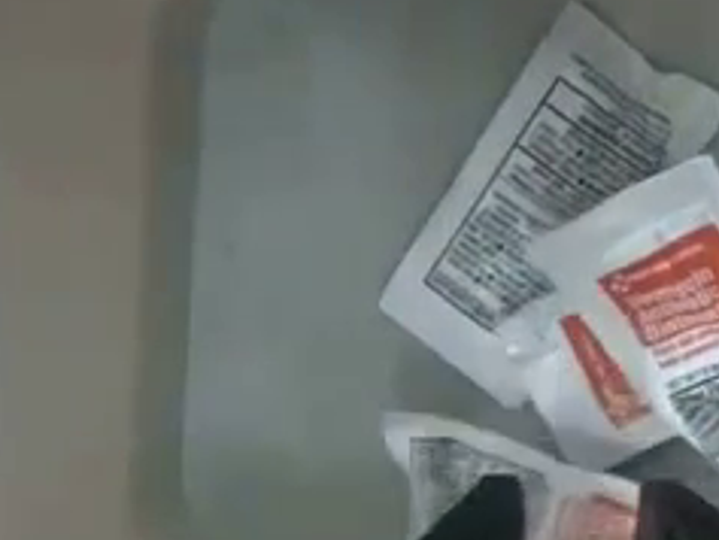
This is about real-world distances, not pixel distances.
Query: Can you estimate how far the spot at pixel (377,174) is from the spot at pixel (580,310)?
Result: 4.4 cm.
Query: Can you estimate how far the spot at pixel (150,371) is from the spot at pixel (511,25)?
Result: 8.7 cm.
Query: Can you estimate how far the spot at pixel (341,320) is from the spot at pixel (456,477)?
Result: 3.5 cm.
